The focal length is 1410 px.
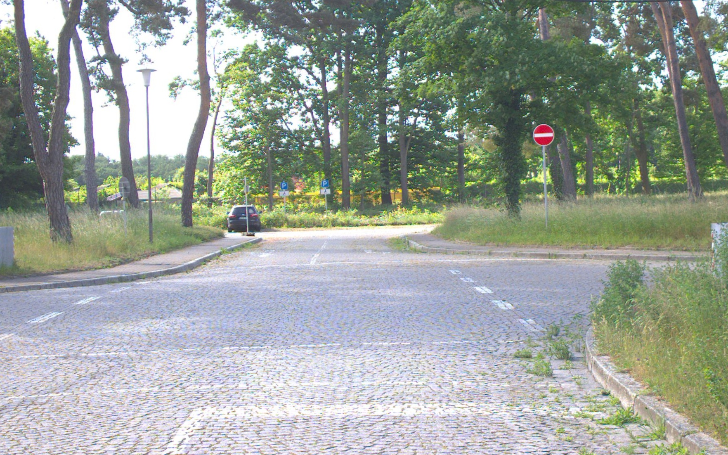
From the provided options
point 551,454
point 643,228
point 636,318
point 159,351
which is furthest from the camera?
point 643,228

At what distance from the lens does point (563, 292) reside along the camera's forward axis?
21064 mm

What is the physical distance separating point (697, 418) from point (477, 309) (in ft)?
32.0

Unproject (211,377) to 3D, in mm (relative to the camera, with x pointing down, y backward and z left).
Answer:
(1265, -11997, 1288)

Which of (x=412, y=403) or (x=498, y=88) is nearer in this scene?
(x=412, y=403)

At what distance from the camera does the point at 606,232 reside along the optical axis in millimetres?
37028

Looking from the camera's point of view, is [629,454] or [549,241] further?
[549,241]

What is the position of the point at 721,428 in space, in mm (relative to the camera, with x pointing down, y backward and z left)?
(1192, -8457, -2138)

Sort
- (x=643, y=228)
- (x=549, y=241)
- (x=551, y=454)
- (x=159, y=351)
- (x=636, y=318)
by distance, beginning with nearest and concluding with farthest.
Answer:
(x=551, y=454)
(x=636, y=318)
(x=159, y=351)
(x=643, y=228)
(x=549, y=241)

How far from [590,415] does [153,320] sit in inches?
372

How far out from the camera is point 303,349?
14.1m

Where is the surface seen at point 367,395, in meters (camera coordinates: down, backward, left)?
(1.27, -10.80, -0.02)

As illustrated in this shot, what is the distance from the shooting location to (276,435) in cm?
915

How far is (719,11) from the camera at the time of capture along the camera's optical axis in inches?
1372

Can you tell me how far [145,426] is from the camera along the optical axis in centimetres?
946

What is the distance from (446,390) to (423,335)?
3.92m

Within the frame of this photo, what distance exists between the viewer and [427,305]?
63.0 ft

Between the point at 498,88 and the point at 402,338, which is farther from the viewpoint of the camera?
the point at 498,88

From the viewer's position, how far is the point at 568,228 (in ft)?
127

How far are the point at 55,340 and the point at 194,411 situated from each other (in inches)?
247

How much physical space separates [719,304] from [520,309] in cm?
765

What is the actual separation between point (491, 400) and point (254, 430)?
213cm

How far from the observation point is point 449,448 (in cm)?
863
